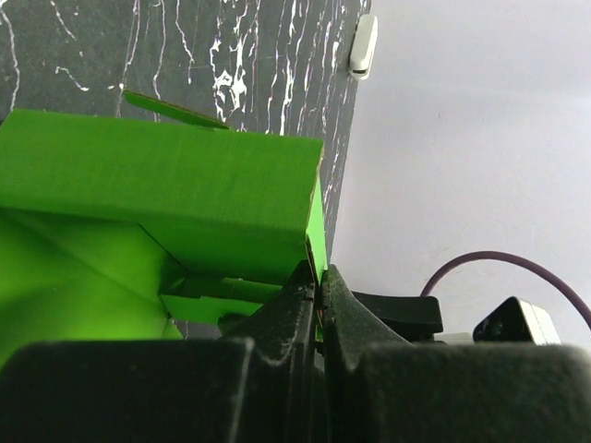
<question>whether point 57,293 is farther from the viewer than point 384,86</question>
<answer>no</answer>
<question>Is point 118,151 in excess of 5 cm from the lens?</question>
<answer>yes</answer>
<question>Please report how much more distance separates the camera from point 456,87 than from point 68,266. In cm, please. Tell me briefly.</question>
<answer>58.0 cm, approximately.</answer>
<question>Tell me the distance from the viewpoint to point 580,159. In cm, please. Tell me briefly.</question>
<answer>It's 65.8 cm away.</answer>
